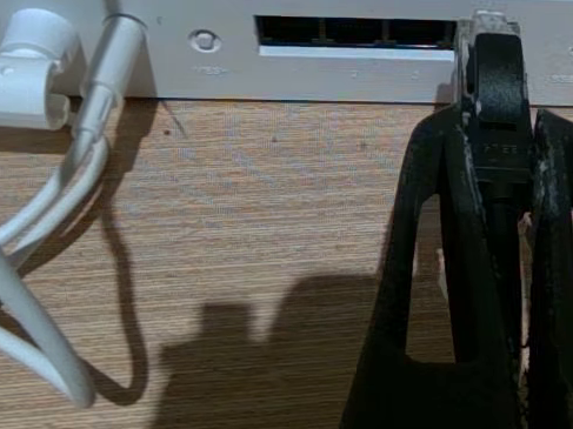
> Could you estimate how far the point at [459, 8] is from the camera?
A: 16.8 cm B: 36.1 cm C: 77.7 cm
A: 16.8 cm
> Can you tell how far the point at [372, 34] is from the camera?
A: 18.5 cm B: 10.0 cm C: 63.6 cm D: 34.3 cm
A: 18.5 cm
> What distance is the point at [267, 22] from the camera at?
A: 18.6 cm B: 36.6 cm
A: 18.6 cm
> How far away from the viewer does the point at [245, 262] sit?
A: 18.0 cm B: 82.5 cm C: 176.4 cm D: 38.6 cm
A: 18.0 cm
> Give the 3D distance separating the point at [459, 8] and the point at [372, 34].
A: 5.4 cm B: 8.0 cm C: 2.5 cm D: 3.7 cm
C: 2.5 cm
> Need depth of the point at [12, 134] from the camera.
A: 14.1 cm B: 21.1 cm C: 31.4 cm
B: 21.1 cm
